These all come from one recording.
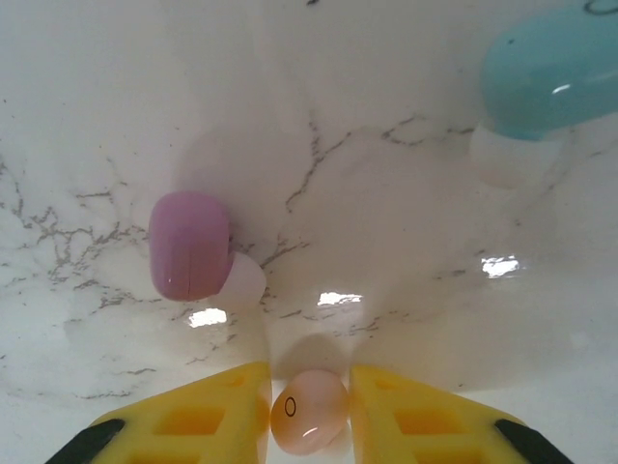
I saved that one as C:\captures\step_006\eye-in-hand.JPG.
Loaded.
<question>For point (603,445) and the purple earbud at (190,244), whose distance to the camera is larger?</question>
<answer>point (603,445)</answer>
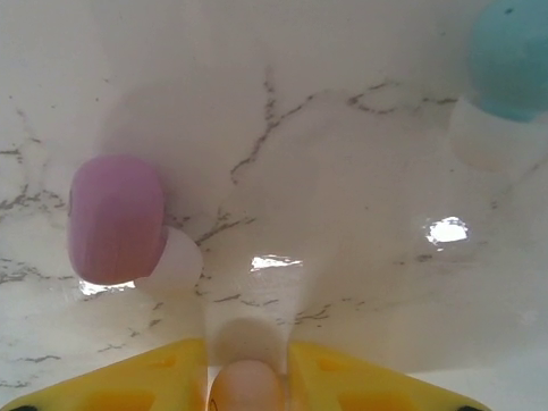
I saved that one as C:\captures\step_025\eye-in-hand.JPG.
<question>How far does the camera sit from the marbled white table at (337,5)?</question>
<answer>2.4 inches</answer>
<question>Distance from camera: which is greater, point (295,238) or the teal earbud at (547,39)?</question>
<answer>point (295,238)</answer>
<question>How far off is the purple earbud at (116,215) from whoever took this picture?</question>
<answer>2.5 inches</answer>
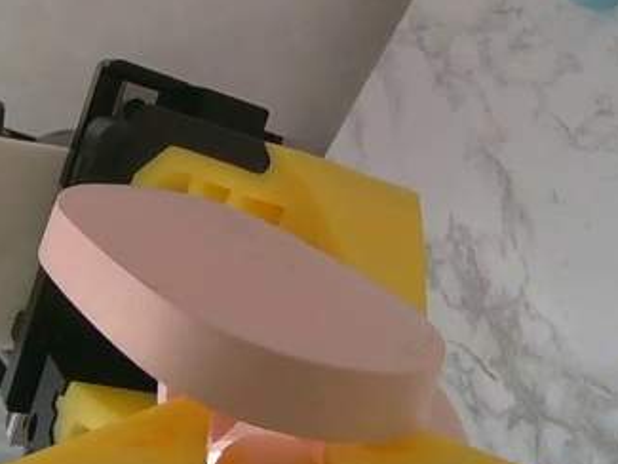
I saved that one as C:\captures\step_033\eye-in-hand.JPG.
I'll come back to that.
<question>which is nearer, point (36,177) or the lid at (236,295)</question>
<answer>the lid at (236,295)</answer>
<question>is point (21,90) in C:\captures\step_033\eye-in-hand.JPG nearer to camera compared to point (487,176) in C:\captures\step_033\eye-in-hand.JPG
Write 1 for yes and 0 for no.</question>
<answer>0</answer>
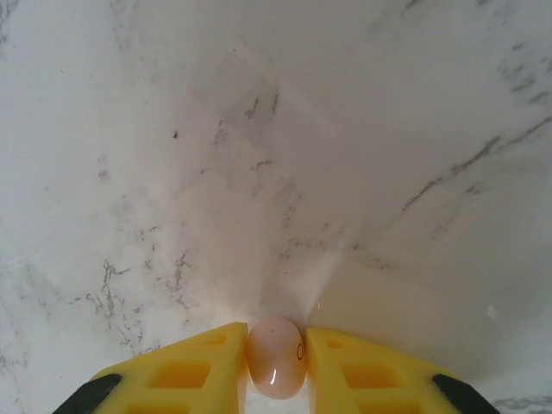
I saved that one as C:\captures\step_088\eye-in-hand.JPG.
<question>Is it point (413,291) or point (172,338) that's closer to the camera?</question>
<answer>point (413,291)</answer>
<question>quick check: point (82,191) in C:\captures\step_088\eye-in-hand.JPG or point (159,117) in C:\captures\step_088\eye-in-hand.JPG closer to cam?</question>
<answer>point (159,117) in C:\captures\step_088\eye-in-hand.JPG</answer>
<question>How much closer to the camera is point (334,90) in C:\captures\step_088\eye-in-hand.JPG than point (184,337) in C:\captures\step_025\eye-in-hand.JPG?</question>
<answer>1.3 inches</answer>
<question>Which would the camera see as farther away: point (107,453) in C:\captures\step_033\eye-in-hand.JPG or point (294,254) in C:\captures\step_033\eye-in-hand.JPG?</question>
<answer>point (294,254) in C:\captures\step_033\eye-in-hand.JPG</answer>
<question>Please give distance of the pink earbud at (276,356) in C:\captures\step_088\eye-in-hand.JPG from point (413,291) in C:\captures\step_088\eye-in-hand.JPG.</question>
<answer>1.4 inches</answer>
